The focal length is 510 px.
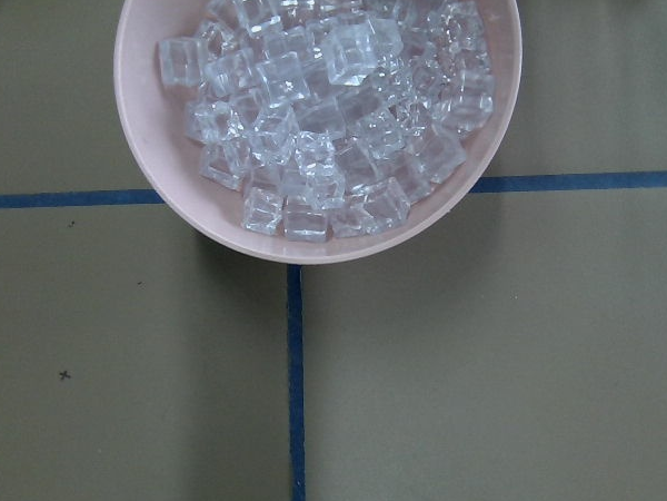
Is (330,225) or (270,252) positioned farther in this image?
(330,225)

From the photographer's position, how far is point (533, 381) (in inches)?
13.14

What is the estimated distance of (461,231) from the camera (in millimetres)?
341

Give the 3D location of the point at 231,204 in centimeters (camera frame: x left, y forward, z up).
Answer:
(6.0, 30.3, 2.7)

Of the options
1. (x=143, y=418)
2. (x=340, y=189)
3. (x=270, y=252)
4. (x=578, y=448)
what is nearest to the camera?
(x=270, y=252)

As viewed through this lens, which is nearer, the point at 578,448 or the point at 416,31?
the point at 416,31

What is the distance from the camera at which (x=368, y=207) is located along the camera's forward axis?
293 millimetres

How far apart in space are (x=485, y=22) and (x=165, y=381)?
303 millimetres

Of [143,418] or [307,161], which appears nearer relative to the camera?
[307,161]

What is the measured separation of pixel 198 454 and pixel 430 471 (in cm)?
15.9

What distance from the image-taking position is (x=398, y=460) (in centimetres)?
34.2

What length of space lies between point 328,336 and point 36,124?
261 mm

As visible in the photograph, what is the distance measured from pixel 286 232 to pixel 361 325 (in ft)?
0.299

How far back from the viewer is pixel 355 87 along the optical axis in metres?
0.286

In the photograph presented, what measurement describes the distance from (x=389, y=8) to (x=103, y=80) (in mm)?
215

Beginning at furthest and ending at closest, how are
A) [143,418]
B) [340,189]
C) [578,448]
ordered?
1. [143,418]
2. [578,448]
3. [340,189]

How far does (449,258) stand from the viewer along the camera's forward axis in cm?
34.1

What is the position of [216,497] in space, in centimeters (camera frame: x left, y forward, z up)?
(8.1, 35.5, -17.0)

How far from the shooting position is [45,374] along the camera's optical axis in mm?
371

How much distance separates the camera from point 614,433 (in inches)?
12.91

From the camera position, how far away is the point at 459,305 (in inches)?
13.37

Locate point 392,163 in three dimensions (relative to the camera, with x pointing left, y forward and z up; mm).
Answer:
(-34, 290, 49)

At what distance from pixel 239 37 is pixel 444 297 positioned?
20.5 cm
